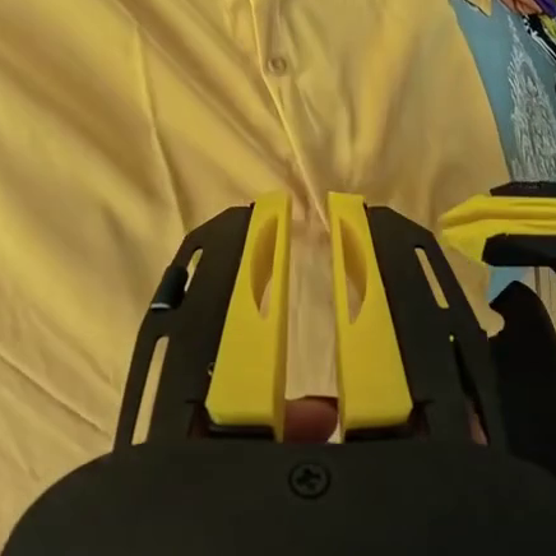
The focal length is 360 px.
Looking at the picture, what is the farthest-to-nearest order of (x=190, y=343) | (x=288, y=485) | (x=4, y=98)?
(x=4, y=98) → (x=190, y=343) → (x=288, y=485)

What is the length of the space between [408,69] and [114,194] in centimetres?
28.7

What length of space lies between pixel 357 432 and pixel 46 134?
0.553 feet

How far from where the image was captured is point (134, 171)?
167 millimetres

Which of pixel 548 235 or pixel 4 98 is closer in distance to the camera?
pixel 4 98

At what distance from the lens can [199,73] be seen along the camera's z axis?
182 mm

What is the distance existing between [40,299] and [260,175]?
13.9 cm

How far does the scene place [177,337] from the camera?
0.080 meters

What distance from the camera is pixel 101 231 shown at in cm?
16.0

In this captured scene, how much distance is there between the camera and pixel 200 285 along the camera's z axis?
0.090 metres

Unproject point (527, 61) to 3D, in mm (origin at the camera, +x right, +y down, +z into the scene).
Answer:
(507, -417, 520)

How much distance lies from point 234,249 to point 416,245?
0.051 meters

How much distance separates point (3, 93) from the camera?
0.394 feet

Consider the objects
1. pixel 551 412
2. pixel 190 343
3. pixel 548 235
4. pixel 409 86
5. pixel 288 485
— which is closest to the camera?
pixel 288 485

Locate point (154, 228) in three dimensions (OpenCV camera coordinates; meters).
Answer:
(-0.063, -0.023, 0.176)

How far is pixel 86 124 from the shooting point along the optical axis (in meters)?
0.148

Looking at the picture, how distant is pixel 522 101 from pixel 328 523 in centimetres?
68.9

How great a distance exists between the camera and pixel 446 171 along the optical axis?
315mm

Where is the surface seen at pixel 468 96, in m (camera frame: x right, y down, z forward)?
(0.225, -0.207, 0.345)

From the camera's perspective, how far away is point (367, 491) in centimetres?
5.2

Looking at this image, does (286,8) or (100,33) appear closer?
(100,33)

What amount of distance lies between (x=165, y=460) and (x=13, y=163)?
14.6 cm
